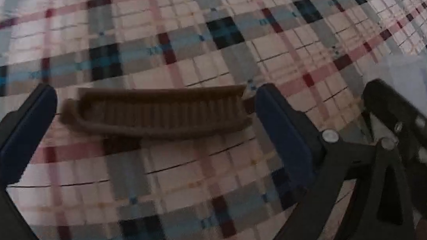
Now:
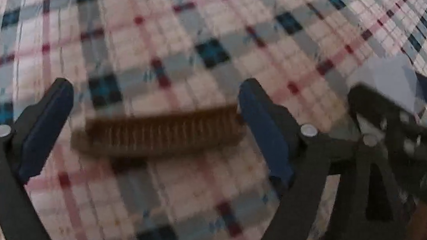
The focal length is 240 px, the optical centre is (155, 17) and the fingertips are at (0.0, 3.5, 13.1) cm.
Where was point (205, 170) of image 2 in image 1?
[203, 158]
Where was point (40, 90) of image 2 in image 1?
[39, 56]
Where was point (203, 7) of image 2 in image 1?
out of view
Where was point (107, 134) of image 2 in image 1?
[101, 108]
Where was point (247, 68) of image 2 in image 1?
[260, 53]
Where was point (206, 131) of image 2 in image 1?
[209, 115]
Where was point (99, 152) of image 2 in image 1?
[90, 127]
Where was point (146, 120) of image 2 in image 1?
[145, 97]
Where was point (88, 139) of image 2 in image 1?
[81, 112]
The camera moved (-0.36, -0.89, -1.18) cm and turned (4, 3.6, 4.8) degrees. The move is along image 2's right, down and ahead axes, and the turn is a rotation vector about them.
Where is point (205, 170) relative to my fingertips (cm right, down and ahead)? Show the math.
In image 1: (203, 158)
Lens distortion: too large to triangulate
Depth by eye ≈ 11.6 cm
Right of the camera ≈ 2.9 cm
Down from the camera ≈ 8.8 cm
Offset = (right, down, depth) − fingertips = (2.9, 8.8, 11.6) − (0.0, 3.5, 13.1) = (2.9, 5.3, -1.5) cm
Between the fingers? no
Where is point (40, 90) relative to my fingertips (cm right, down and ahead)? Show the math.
In image 1: (39, 56)
Lens distortion: too large to triangulate
Depth by eye ≈ 15.8 cm
Right of the camera ≈ -8.5 cm
Down from the camera ≈ 5.4 cm
Offset = (right, down, depth) − fingertips = (-8.5, 5.4, 15.8) − (0.0, 3.5, 13.1) = (-8.5, 1.9, 2.7) cm
Between the fingers? no
